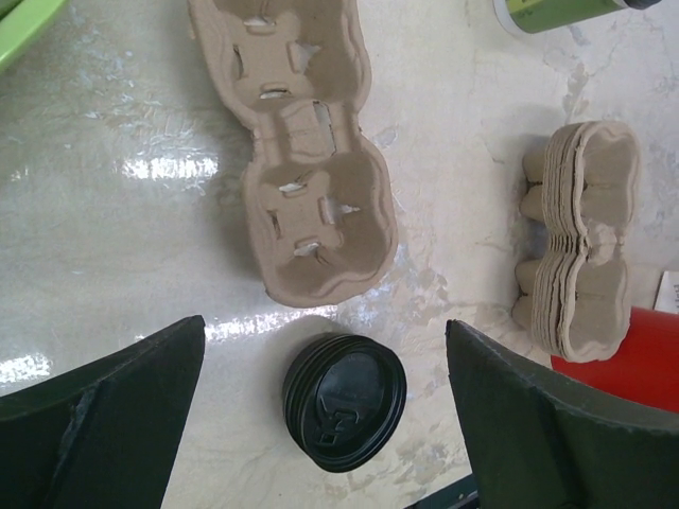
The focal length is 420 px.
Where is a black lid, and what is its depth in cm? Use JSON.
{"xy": [345, 384], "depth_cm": 29.3}
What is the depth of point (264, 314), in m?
0.289
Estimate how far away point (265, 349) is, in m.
0.293
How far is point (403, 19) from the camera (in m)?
0.321
